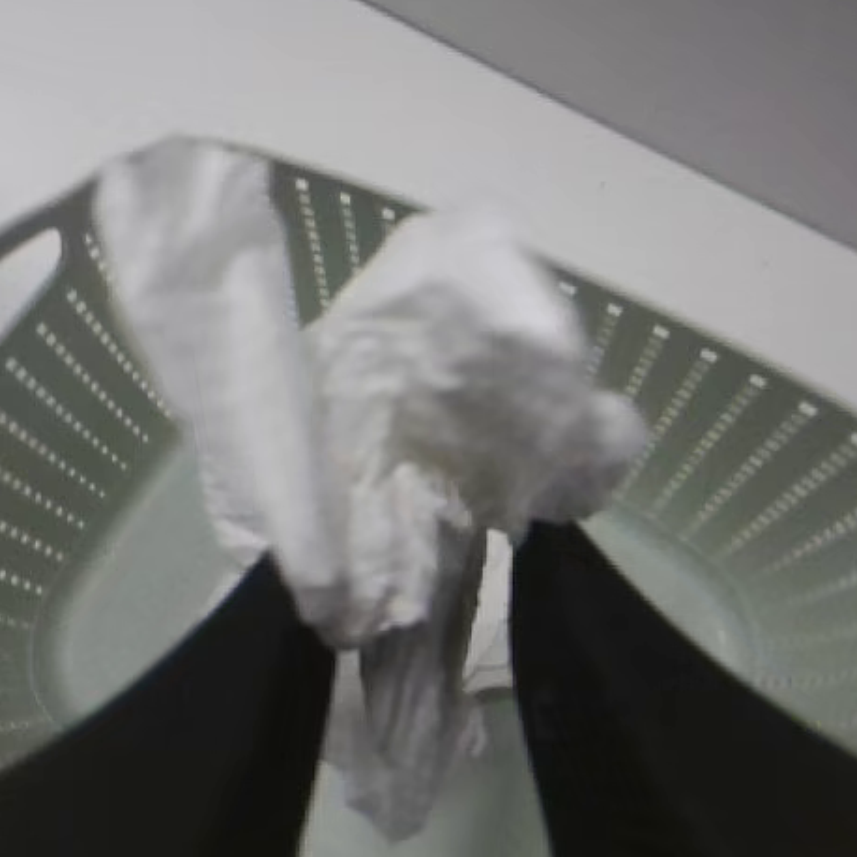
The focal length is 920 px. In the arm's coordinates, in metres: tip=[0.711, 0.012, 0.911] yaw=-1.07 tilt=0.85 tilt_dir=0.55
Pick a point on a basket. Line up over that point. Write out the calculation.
Basket: at (30, 552)
Spot straight below the gripper: (448, 693)
Error right in the picture ≈ -0.103 m
Error up in the picture ≈ 0.032 m
Picture right, in the arm's axes = (cos(yaw), sin(yaw)) = (cos(-1.07), sin(-1.07)) = (0.480, -0.877)
Picture up, in the arm's axes = (-sin(yaw), cos(yaw)) = (0.877, 0.480)
Move = error right · picture right + error up · picture up = -0.103 · (0.480, -0.877) + 0.032 · (0.877, 0.480) = (-0.021, 0.106) m
Goal = tip + move = (0.711, 0.012) + (-0.021, 0.106) = (0.690, 0.118) m
Distance to move = √((-0.021)² + 0.106²) = 0.108 m
Lined up before moving (within 0.02 m)? 0.108 ≥ 0.02, so no
